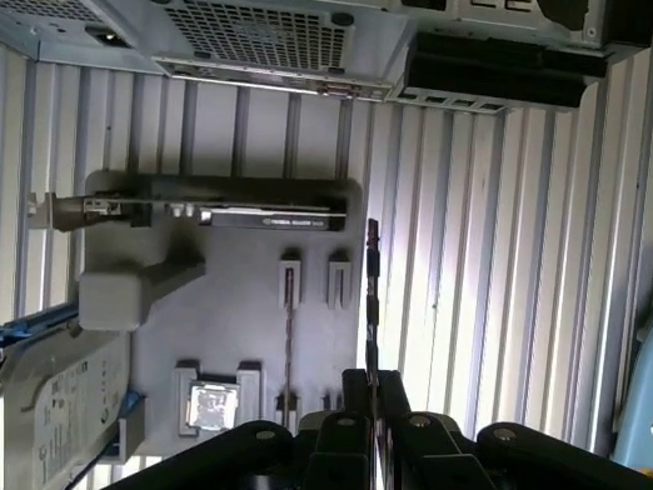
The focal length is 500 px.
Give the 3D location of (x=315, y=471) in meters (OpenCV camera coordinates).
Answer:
(-0.002, 0.041, 0.091)

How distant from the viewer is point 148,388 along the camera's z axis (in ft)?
1.25

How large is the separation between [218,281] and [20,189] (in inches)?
6.43

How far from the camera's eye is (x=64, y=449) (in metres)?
0.29

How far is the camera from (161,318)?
375 millimetres

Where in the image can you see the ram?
[372, 285]

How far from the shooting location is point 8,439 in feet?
0.79

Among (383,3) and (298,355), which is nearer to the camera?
(383,3)

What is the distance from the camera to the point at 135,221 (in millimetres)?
345

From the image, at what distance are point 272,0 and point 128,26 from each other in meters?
0.10

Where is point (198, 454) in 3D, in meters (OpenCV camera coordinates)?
(-0.026, 0.042, 0.100)

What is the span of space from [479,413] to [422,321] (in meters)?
0.09

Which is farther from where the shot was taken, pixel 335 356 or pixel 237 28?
pixel 335 356

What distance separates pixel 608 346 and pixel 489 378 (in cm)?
10.0

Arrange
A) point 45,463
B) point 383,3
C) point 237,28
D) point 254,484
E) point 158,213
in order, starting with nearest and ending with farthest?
point 254,484
point 383,3
point 237,28
point 45,463
point 158,213

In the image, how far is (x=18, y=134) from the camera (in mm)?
367

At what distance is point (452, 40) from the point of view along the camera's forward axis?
0.22 m

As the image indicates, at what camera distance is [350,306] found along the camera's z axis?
0.38m
